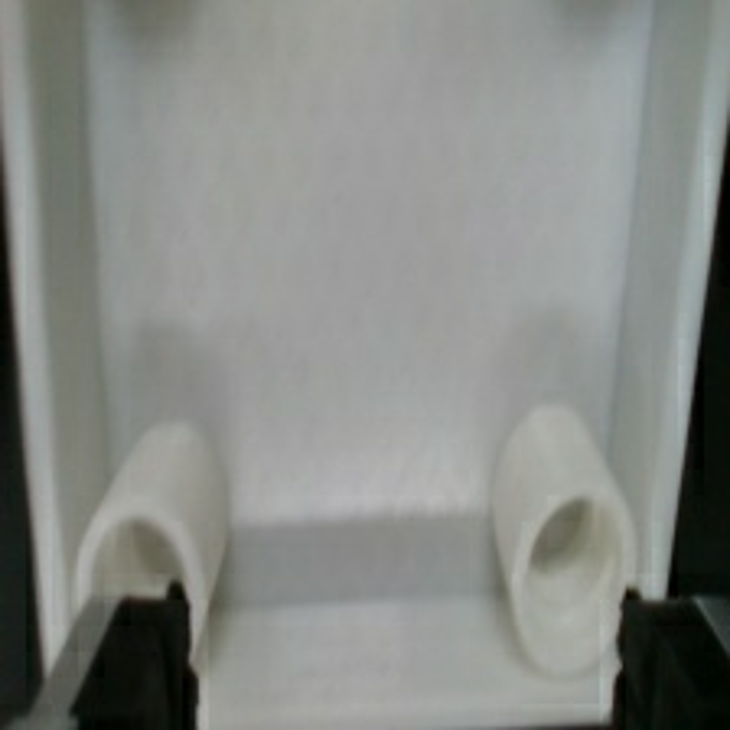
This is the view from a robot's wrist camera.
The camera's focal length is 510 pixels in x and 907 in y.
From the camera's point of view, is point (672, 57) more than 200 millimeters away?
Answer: No.
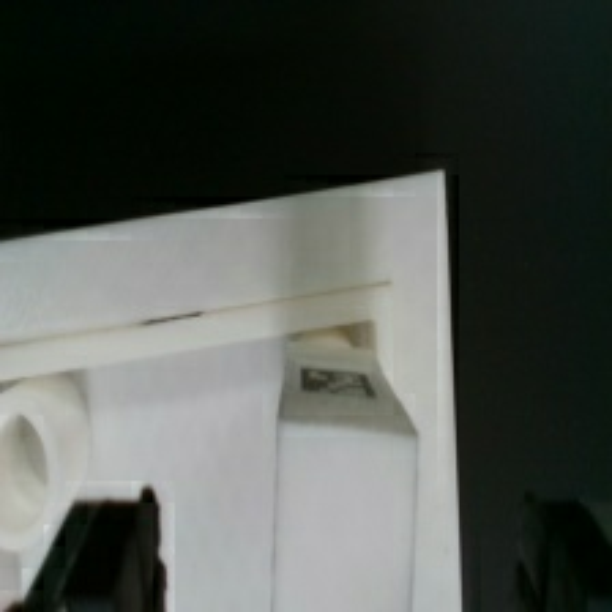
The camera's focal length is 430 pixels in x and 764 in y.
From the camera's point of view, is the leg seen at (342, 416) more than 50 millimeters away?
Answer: Yes.
